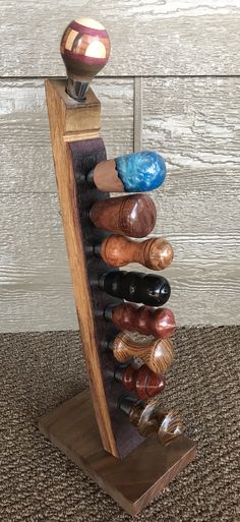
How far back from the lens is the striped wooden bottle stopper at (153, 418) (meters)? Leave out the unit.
0.884
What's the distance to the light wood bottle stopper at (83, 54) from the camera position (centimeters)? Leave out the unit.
74.3
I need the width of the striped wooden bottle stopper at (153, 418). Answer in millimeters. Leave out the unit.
39
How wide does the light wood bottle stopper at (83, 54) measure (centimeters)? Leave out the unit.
4.0
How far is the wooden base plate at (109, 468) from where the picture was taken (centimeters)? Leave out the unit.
89.6
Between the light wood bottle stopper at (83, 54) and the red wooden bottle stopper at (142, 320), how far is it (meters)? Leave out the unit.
0.240
